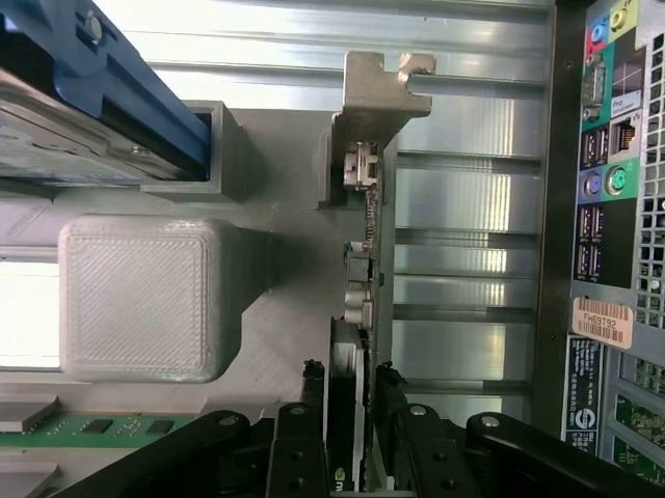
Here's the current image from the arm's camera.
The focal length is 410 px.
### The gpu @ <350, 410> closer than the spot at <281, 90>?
yes

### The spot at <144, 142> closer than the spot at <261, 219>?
yes

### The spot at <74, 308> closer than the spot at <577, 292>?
yes

